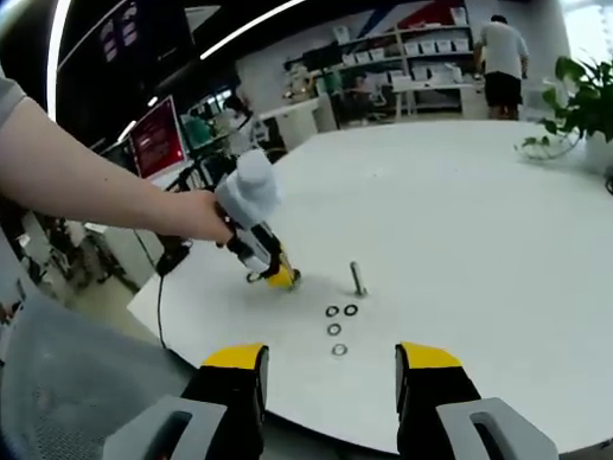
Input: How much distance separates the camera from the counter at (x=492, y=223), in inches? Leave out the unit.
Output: 13.7
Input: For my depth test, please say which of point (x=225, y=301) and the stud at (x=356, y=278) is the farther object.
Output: point (x=225, y=301)
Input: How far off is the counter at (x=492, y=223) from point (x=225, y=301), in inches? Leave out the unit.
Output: 19.2
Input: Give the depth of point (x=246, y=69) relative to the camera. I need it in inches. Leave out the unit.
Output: 190.3
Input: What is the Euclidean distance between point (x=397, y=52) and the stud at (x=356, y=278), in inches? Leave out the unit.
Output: 202.1
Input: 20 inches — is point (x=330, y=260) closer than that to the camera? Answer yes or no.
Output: Yes
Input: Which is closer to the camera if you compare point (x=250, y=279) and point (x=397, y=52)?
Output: point (x=250, y=279)
